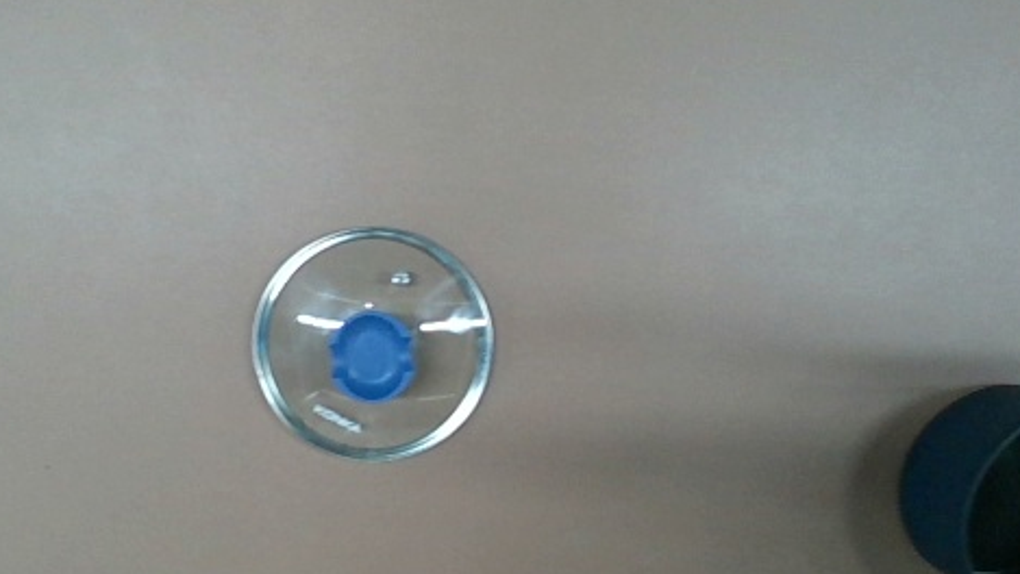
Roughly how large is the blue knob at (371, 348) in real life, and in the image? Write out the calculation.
Actual span ~ 6.0 cm
Endpoints: (367, 311), (378, 400)
Span in pixels = sqrt((378 - 367)**2 + (400 - 311)**2) = 90 px
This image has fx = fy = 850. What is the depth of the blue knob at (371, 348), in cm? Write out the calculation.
Distance from the camera = focal length * actual span / span in pixels = 850 * 6.0 / 90 = 56.7 cm
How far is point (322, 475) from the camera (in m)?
0.636
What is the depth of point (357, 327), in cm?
56.8
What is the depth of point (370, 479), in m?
0.637
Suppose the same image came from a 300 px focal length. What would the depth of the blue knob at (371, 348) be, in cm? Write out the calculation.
Distance from the camera = focal length * actual span / span in pixels = 300 * 6.0 / 90 = 20.0 cm
